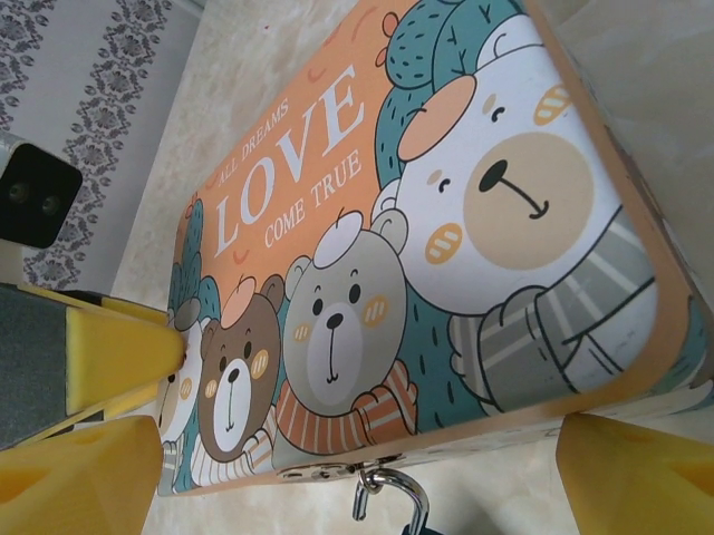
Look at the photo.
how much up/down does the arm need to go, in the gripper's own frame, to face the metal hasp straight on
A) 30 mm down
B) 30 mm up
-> A
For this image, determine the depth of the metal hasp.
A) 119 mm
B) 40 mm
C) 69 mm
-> A
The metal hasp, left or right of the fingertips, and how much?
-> 6 mm to the right
